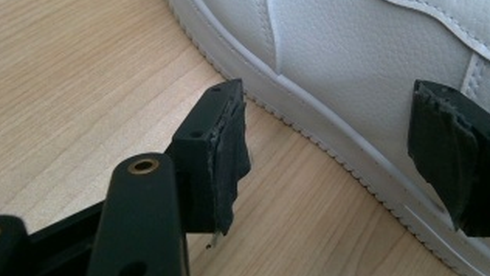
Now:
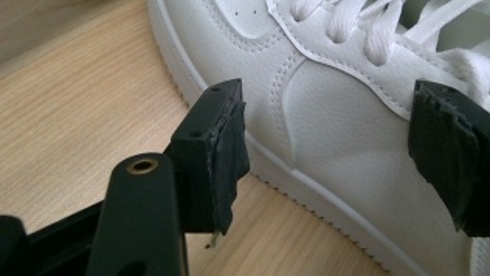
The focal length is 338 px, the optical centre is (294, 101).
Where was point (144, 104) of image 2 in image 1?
[135, 18]
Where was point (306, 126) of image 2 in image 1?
[290, 23]
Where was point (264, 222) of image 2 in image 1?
[250, 138]
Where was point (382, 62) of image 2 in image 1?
out of view
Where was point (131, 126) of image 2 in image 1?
[120, 37]
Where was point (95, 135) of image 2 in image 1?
[84, 43]
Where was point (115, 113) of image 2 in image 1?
[105, 25]
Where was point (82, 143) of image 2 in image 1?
[71, 49]
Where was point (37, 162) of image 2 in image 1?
[26, 62]
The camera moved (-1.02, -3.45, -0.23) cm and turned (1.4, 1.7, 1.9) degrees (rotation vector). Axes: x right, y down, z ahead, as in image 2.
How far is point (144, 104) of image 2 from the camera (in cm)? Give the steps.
Match in image 1: (135, 18)
Lens distortion: small
Corrected for the turn = (135, 18) rotated by (-1.4, -1.7, -1.9) degrees = (121, 31)
Parallax in y = 31 - 104 = -73 px
Pixels from centre = 31 - 101 = -70 px
Depth = (focal length · move down - pixels from centre · move ahead) / parallax = (338 · (-3.45) - (-70) · (-0.23)) / (-73) = (-1166.1 - 16.1) / (-73) = -1182.2 / (-73) = 16.2 cm
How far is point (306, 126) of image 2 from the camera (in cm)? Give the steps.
Match in image 1: (290, 23)
Lens distortion: small
Corrected for the turn = (290, 23) rotated by (-1.4, -1.7, -1.9) degrees = (278, 32)
Parallax in y = 32 - 126 = -94 px
Pixels from centre = 32 - 101 = -69 px
Depth = (focal length · move down - pixels from centre · move ahead) / parallax = (338 · (-3.45) - (-69) · (-0.23)) / (-94) = (-1166.1 - 15.87) / (-94) = -1181.97 / (-94) = 12.6 cm
